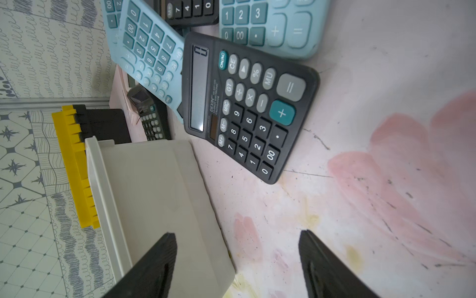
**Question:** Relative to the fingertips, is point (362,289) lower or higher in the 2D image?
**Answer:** Lower

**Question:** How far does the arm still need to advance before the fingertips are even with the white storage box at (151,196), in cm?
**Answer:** Around 12.2 centimetres

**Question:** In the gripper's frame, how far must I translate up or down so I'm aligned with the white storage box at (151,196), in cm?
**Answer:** Down: 8.1 centimetres

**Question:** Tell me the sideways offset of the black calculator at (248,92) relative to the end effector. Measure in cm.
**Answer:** Right: 1.1 centimetres

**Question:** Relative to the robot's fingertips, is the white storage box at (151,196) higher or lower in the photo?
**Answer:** Higher

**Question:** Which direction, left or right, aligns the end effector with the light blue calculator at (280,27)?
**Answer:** Right

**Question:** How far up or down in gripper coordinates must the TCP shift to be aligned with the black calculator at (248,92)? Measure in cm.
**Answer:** Up: 5.8 centimetres

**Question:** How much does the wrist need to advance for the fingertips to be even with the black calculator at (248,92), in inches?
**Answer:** Around 4.2 inches

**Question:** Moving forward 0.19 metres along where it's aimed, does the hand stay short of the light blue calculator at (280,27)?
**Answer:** No

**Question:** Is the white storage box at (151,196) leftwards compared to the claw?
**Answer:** Yes

